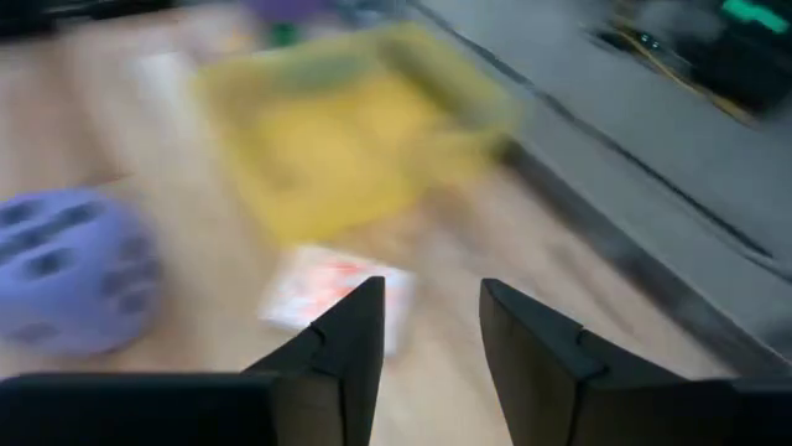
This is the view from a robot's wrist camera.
L/R of the purple die at (78, 254) w.r.t. gripper ... left
sideways alignment to the yellow bin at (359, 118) ... 5.2 cm left
lens-to-yellow bin distance ... 44.0 cm
fingers to the purple die at (78, 254) forward along the tool axis ... 10.5 cm
